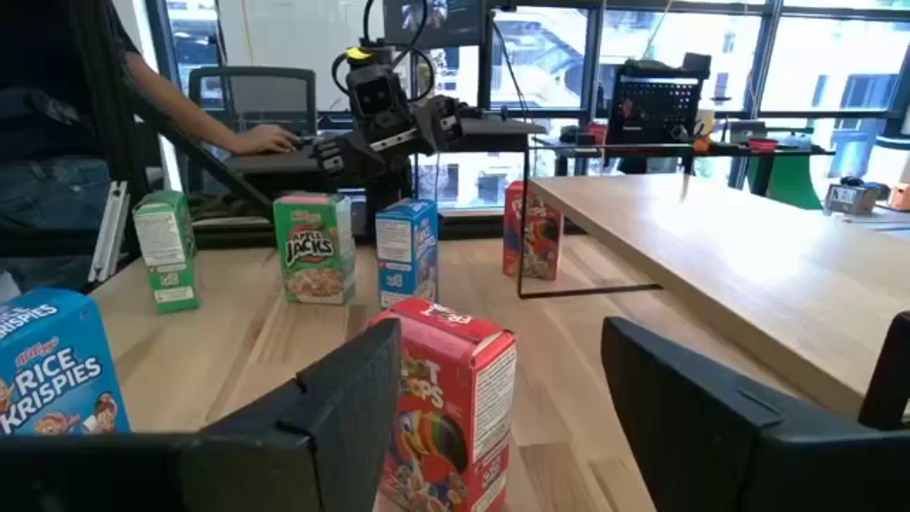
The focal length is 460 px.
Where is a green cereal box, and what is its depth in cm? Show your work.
Pixel: (314, 235)
Edges: (311, 194), (319, 301)
Apparent span = √((319 - 311)² + (301 - 194)²) = 107 px
Real span ≈ 12.5 cm
Distance from the camera = focal length × real span / apparent span = 460 × 12.5 / 107 = 53.7 cm
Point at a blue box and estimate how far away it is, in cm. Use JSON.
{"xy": [61, 398], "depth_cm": 25.8}
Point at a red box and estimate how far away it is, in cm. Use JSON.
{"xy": [447, 457], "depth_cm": 24.5}
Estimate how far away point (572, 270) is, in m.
0.650
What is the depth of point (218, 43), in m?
2.949
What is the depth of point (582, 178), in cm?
51.0
